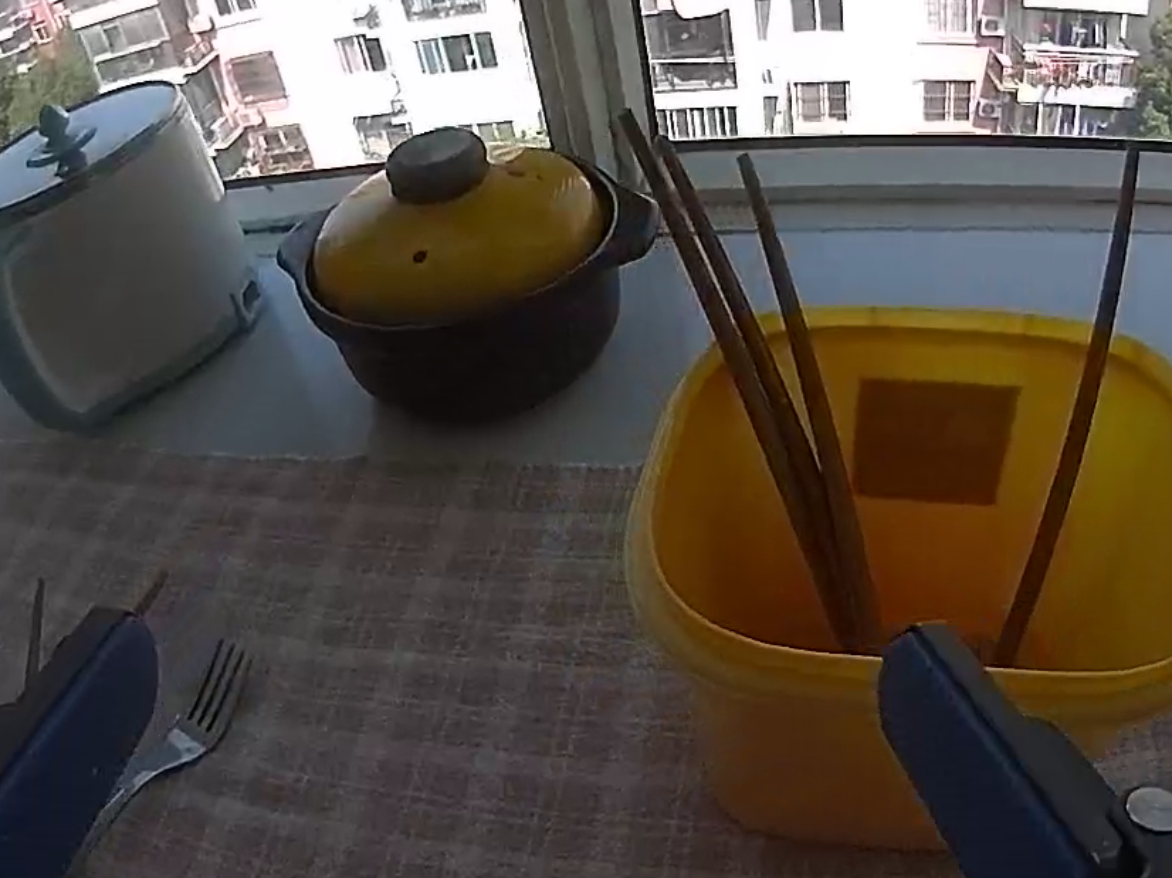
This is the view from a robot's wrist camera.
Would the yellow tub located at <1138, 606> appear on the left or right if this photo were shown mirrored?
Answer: Left
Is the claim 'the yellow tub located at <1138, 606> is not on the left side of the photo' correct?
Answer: Yes
